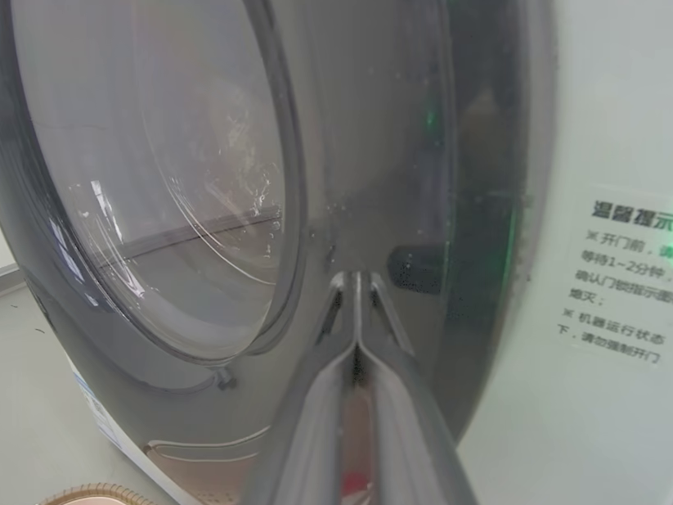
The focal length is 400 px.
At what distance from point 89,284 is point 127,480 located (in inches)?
14.04

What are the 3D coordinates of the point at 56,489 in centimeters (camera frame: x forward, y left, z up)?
(50.5, 37.8, -31.7)

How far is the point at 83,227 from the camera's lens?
327mm

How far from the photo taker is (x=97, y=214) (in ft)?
1.059

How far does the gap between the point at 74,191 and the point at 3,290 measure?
3.184ft

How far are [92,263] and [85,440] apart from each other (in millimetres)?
422

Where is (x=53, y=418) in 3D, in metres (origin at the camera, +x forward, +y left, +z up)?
(0.625, 0.464, -0.270)

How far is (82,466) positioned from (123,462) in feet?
0.187

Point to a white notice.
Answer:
(636,280)

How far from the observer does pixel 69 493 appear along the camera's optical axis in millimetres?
345

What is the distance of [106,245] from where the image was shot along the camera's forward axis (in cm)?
32.3

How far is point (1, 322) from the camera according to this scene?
34.97 inches

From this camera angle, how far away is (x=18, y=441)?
580 mm

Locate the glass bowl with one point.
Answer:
(160, 182)

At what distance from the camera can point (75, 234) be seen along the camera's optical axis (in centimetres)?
32.8

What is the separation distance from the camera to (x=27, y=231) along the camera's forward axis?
332 millimetres
